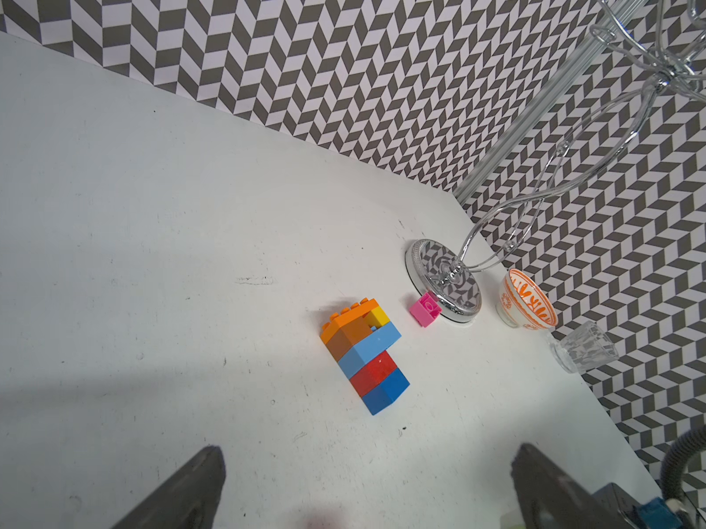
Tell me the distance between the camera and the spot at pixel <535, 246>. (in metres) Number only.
0.739
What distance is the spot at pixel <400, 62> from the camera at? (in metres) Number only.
0.522
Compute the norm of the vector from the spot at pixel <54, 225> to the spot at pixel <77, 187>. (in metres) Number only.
0.044
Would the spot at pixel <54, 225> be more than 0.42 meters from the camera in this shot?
no
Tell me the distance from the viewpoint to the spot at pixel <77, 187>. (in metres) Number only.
0.252
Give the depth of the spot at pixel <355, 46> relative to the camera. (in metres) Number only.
0.474
